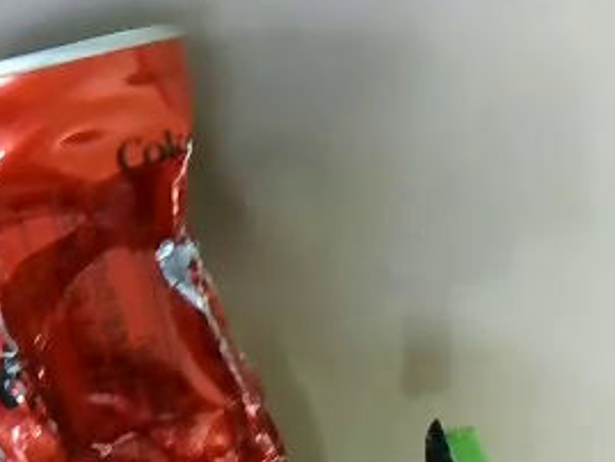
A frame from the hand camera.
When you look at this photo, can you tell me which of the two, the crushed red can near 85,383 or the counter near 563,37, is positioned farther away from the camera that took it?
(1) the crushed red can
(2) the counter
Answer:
(2) the counter
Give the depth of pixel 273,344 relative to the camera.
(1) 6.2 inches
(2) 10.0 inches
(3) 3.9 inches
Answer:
(1) 6.2 inches
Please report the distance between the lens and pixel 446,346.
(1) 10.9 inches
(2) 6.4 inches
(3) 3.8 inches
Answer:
(2) 6.4 inches
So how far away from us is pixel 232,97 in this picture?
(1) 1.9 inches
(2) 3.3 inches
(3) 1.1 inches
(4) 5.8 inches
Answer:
(4) 5.8 inches
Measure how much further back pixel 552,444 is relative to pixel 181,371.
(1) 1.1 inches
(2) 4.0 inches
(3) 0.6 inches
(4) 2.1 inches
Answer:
(4) 2.1 inches
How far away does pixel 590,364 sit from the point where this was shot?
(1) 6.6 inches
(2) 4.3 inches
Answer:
(1) 6.6 inches
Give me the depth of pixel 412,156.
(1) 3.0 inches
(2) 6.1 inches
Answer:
(2) 6.1 inches
